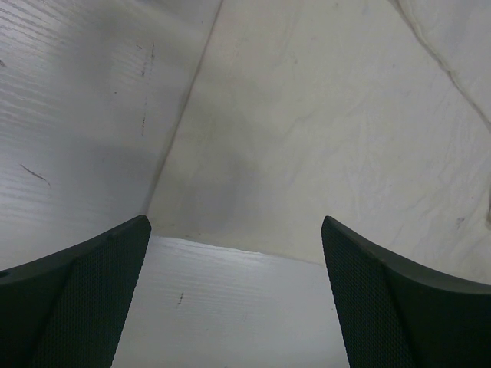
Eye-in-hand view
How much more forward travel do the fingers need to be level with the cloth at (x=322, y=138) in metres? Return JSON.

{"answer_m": 0.109}

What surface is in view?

A pale, wood-grained surface

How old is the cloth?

The photo doesn't show how old the cloth is, so I can't tell.

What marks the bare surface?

It has a few small dark streaks and fine grain lines.

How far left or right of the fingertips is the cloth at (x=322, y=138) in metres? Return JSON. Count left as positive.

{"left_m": -0.069}

